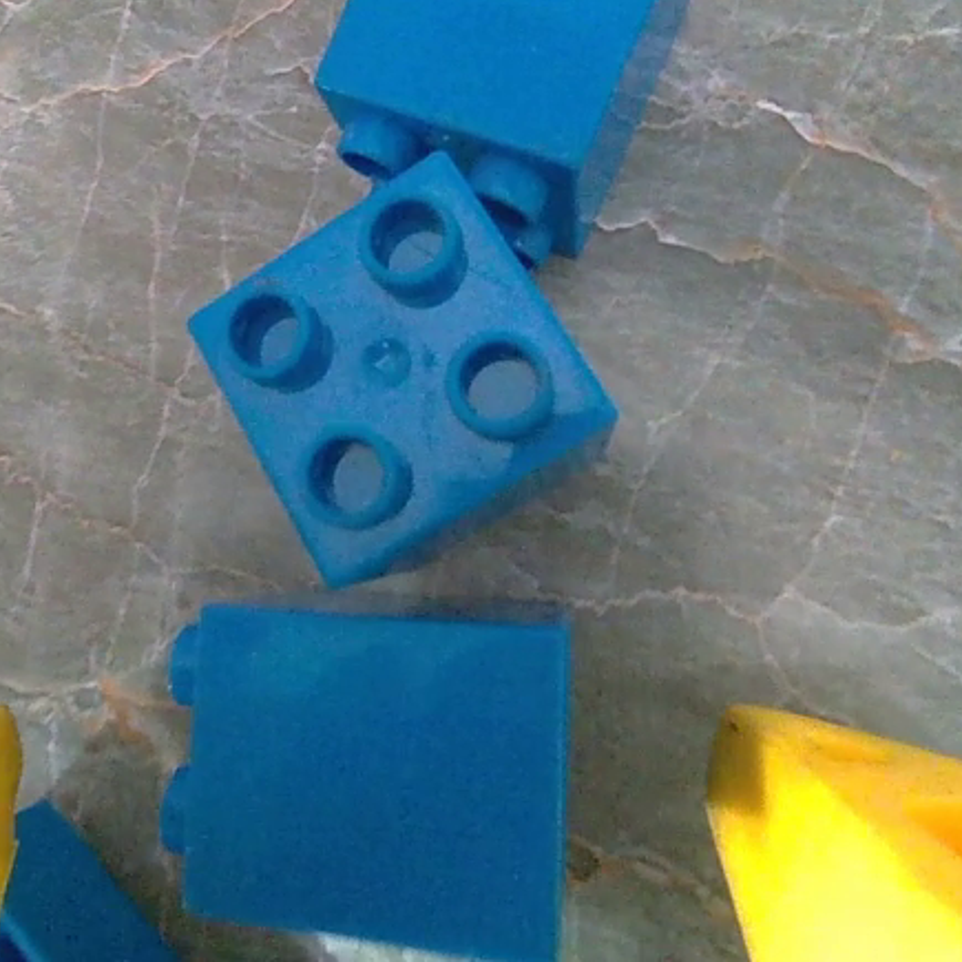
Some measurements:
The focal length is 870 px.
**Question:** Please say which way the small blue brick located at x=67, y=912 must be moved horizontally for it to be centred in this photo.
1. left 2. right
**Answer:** 2

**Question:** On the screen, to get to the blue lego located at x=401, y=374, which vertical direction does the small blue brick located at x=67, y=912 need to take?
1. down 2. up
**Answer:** 2

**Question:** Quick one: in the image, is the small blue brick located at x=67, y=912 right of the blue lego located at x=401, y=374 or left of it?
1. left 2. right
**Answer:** 1

